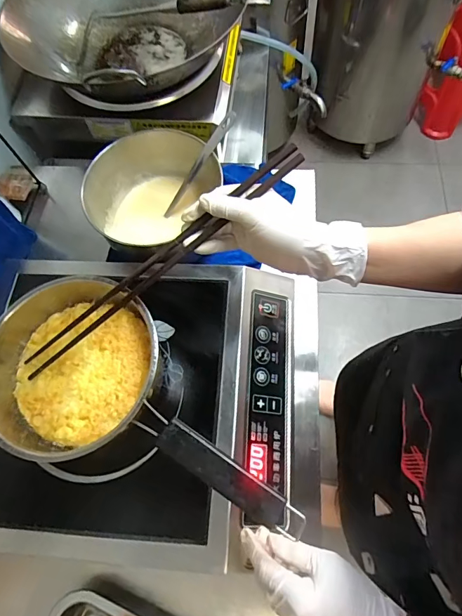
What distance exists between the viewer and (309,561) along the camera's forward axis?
380mm

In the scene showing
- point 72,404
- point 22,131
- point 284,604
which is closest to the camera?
point 284,604

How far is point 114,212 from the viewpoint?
678 mm

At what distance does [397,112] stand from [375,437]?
4.962ft

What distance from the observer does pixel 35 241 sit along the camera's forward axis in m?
0.717

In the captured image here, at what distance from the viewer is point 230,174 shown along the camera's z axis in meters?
0.727

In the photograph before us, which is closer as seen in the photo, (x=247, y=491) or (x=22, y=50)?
(x=247, y=491)

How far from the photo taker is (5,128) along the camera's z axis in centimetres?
76.9

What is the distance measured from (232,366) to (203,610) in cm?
29.3

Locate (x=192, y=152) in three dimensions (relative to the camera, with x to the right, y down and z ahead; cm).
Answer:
(-6.2, -25.5, 62.8)

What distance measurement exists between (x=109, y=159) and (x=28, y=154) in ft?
1.109

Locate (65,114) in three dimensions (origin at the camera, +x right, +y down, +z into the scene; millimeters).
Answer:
(-321, -377, 749)

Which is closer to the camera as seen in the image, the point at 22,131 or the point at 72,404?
the point at 72,404

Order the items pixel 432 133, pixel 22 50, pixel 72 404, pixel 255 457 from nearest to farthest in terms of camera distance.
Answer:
pixel 72 404, pixel 255 457, pixel 22 50, pixel 432 133

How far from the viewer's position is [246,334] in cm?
52.5

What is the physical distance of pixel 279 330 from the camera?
0.545 metres

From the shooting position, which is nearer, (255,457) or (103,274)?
(255,457)

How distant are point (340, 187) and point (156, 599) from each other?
1.601 m

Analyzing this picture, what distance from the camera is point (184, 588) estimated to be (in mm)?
525

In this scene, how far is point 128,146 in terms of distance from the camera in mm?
590

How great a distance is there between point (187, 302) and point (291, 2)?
1003 mm

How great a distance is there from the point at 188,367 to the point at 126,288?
0.138 meters

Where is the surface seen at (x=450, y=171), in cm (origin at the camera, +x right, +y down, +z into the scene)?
(89.8, -56.5, 158.0)
